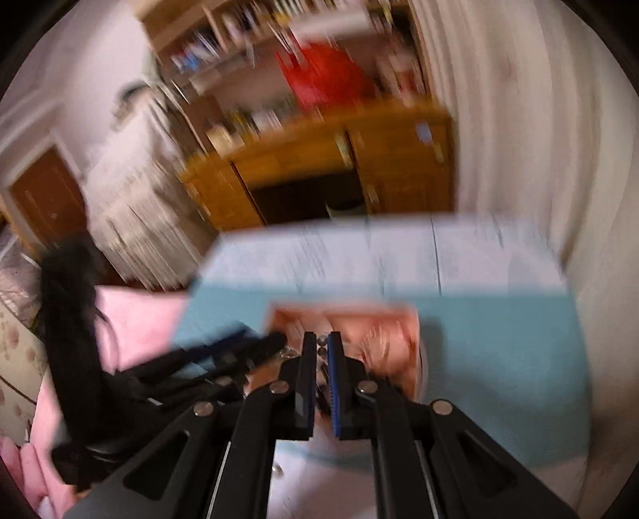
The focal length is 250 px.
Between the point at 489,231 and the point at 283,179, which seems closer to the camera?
the point at 489,231

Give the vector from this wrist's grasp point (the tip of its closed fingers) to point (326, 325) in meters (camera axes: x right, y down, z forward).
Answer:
(0.006, 0.027, 0.171)

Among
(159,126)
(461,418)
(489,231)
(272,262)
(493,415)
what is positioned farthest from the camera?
(159,126)

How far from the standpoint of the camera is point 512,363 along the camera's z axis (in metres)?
0.199

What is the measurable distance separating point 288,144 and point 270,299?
2.202 ft

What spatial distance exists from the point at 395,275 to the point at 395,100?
842 mm

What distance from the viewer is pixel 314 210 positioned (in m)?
1.342

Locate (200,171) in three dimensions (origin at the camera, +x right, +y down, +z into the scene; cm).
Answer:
(-55.8, -47.8, 96.1)

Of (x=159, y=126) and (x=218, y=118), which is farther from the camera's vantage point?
(x=218, y=118)

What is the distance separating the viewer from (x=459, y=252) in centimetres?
31.8

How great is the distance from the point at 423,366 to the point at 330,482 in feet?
0.525

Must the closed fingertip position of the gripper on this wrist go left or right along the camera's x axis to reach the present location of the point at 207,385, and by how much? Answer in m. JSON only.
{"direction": "left", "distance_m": 0.059}

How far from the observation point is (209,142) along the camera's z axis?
1.135 m

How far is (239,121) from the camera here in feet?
3.792

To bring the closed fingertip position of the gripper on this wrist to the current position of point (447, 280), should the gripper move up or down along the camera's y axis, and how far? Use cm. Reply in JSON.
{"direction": "up", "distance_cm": 2.9}

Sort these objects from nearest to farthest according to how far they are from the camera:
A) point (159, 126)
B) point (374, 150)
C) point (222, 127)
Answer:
point (374, 150) < point (159, 126) < point (222, 127)

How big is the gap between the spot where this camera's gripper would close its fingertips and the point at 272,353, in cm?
3.5

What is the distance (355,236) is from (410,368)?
23.9cm

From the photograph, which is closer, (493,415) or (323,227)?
(493,415)

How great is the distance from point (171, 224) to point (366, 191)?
3.333ft

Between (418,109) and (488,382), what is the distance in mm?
792

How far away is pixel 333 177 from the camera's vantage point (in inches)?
43.19

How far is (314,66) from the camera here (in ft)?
2.146

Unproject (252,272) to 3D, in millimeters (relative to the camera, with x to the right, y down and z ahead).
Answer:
(-124, -3, 430)

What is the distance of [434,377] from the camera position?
227 mm

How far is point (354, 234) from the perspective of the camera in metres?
0.412

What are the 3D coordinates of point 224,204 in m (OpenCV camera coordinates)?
(-0.474, -0.343, 1.099)
